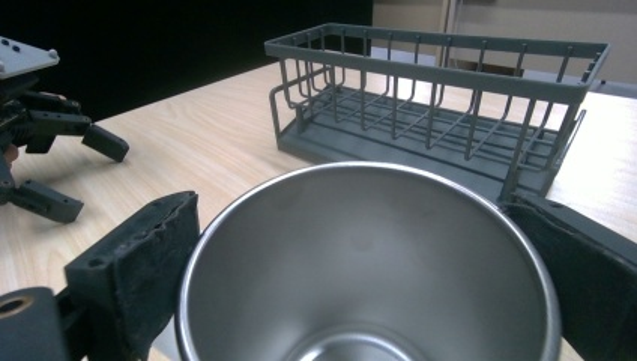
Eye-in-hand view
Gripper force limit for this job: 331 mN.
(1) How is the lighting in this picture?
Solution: Bright on the right, dark at the upper left
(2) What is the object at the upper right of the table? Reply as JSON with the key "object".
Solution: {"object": "dark grey wire basket"}
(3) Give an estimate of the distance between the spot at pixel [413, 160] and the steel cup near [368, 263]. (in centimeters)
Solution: 15.7 cm
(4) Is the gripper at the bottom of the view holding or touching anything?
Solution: Yes, its fingers are on either side of a round, shiny metal container.
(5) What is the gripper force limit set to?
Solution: 331 mN
